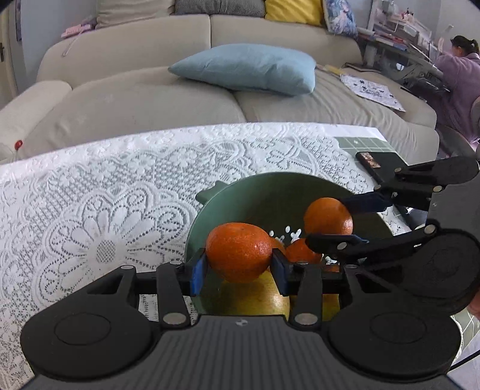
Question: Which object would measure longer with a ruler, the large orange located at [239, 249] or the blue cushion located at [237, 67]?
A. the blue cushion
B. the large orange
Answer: A

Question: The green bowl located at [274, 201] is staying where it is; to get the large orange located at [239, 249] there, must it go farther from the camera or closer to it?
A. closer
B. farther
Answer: B

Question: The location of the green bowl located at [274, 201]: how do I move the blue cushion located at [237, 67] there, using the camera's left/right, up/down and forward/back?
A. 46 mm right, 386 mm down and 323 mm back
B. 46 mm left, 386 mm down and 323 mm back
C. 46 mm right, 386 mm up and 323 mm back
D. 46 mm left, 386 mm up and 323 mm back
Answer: A

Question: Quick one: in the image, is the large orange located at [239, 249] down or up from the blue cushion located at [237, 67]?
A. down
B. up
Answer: A

